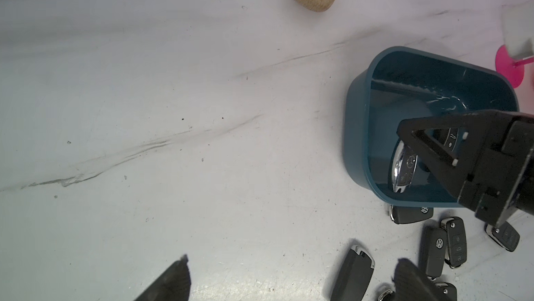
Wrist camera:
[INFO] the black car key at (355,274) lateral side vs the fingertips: right
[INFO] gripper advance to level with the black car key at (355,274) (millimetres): 119
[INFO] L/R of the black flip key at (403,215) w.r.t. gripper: right
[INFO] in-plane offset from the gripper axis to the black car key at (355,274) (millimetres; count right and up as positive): [90, -180]
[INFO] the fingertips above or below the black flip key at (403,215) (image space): below
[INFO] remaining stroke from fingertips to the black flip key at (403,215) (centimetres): 17
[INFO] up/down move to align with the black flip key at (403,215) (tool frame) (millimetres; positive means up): -141
